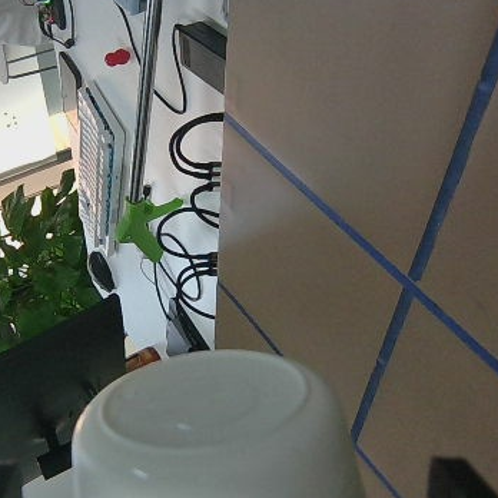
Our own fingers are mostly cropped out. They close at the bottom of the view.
**Question:** How far do I shift left or right to line up with the white cup?
**Answer:** Just about 0.003 meters to the left.

**Question:** At what distance from the camera does the white cup appear?
**Answer:** 0.129 meters, roughly.

**Question:** wrist camera vertical offset from the tool axis to the white cup
**Answer:** 0.016 meters up.

